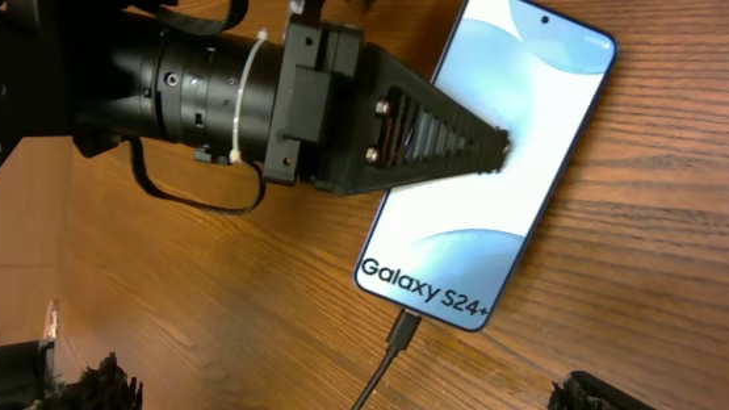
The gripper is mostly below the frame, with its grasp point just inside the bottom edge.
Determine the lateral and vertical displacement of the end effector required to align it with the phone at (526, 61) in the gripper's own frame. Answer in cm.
Right: 8.0 centimeters / up: 6.3 centimeters.

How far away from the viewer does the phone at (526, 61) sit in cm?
Roughly 20.0 centimeters.

